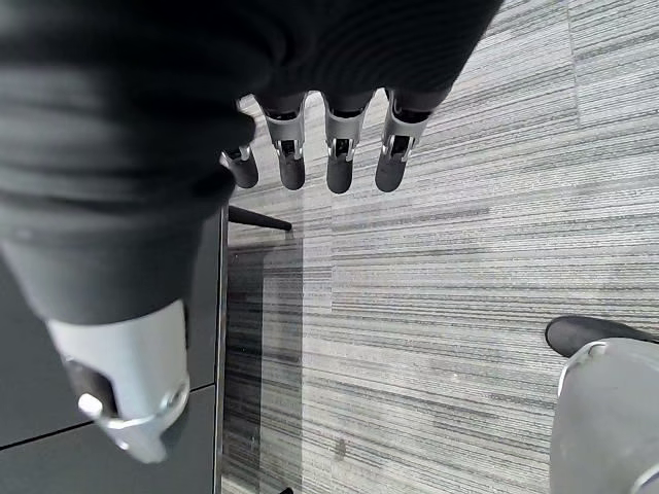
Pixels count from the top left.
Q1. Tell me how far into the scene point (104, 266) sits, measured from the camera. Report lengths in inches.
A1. 2.4 inches

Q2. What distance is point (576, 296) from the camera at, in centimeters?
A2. 47.4 centimeters

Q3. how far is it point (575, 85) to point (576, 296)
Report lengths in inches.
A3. 12.4 inches

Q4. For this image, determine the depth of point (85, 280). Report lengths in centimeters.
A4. 6.0 centimeters

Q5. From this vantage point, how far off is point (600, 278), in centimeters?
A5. 45.9 centimeters

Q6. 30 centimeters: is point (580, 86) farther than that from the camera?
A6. yes

